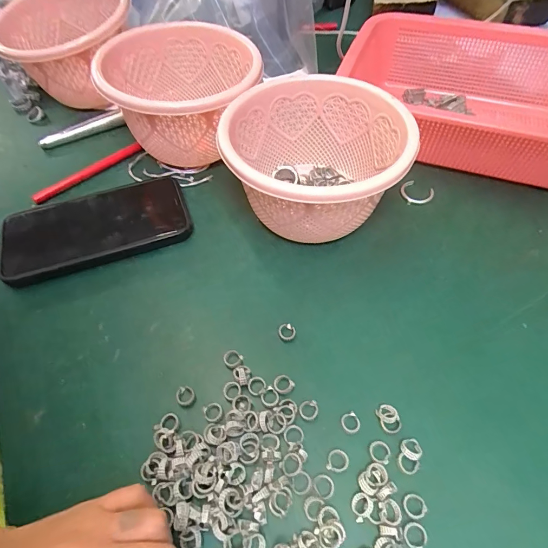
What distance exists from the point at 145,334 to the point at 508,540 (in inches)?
10.31

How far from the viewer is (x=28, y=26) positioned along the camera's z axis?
16.68 inches

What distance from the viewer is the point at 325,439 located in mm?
235

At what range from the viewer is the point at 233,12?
503mm

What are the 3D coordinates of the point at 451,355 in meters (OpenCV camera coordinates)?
(0.130, 0.060, 0.271)

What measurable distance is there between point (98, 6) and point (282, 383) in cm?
45.4

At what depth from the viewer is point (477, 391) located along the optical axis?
0.254 meters

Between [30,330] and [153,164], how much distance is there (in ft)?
0.655

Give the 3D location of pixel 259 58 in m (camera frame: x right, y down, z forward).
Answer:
(-0.014, -0.201, 0.343)

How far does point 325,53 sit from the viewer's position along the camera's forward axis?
22.31 inches

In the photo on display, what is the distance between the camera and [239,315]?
11.56 inches

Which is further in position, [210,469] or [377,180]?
[377,180]

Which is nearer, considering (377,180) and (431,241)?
(377,180)

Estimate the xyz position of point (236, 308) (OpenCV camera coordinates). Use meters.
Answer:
(-0.030, 0.028, 0.296)

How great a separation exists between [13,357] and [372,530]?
0.890 ft

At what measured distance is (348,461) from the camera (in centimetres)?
22.5

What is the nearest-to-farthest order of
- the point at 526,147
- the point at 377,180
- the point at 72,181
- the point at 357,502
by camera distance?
the point at 357,502, the point at 377,180, the point at 526,147, the point at 72,181

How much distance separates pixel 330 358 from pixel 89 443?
0.171 m

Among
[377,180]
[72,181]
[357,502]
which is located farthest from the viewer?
[72,181]

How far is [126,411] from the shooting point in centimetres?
24.9

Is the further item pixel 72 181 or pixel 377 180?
pixel 72 181

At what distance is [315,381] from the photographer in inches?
10.28

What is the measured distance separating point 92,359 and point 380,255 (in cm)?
24.4
